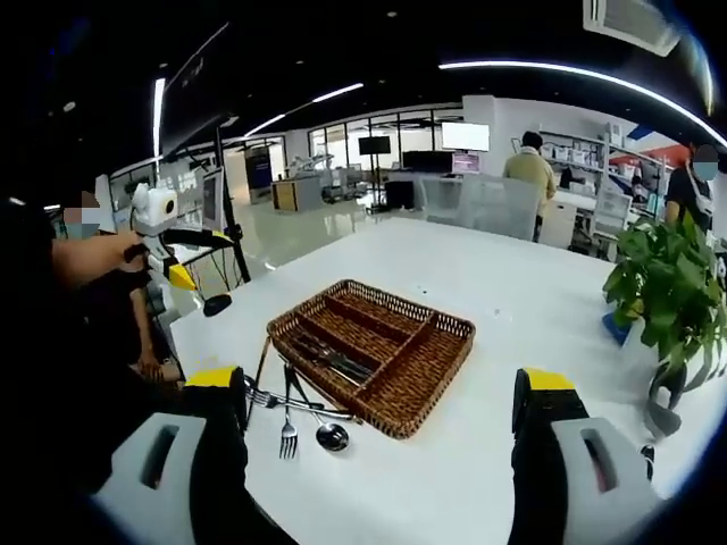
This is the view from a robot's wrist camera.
| point x=298, y=275/point x=582, y=239 farther from lens | point x=582, y=239 |
| point x=270, y=218 range from camera (cm) | 494.9 |
| farther from camera (point x=446, y=287 vs point x=351, y=371) | point x=446, y=287 |
| range to point x=250, y=290 (cm) | 69.7 |
| camera-to-point x=358, y=170 distance (cm) | 577.3 |
